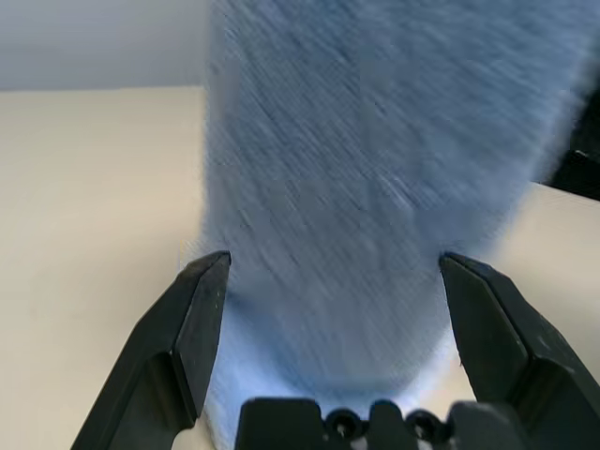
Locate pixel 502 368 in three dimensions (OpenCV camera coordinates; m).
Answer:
(0.043, 0.030, 0.078)

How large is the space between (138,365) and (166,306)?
1.8cm

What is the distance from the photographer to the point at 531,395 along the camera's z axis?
2.85 inches

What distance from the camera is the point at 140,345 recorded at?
0.075 m

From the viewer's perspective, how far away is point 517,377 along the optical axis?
0.237 feet

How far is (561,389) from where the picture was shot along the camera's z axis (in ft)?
0.221

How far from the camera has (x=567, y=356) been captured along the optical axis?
0.069 meters

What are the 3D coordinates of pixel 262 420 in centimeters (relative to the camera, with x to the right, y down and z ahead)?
(-0.6, 3.2, 6.1)

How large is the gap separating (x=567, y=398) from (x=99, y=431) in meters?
0.081

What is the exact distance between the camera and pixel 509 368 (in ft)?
0.247

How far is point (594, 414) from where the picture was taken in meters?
0.062

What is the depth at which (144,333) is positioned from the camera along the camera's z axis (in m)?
0.079

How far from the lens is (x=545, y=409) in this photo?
72 mm

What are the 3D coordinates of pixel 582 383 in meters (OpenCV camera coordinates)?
(0.050, 0.028, 0.064)
